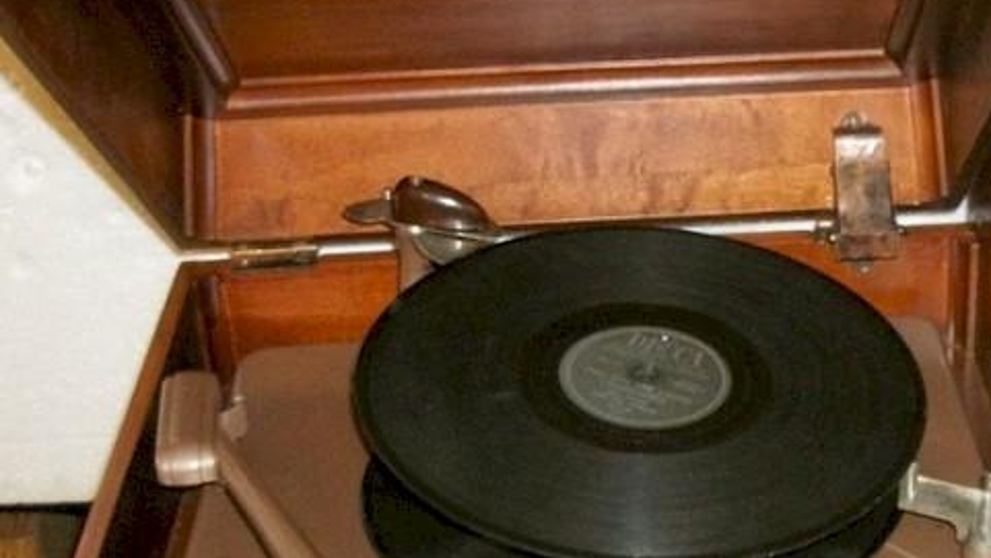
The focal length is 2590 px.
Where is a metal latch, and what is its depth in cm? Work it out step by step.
Location: (862, 192)
Opposite edges: (856, 114), (868, 258)
Apparent size = √((868 − 856)² + (258 − 114)²) = 144 px
Actual size ≈ 6.9 cm
Distance from the camera = focal length × actual size ÷ apparent size = 2590 × 6.9 ÷ 144 = 124.1 cm
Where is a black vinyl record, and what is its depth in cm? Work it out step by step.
Location: (637, 404)
Opposite edges: (353, 388), (921, 416)
Apparent size = √((921 − 353)² + (416 − 388)²) = 569 px
Actual size ≈ 24.9 cm
Distance from the camera = focal length × actual size ÷ apparent size = 2590 × 24.9 ÷ 569 = 113.3 cm
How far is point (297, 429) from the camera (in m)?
1.206
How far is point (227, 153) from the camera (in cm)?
121.8
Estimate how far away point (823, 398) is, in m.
1.143
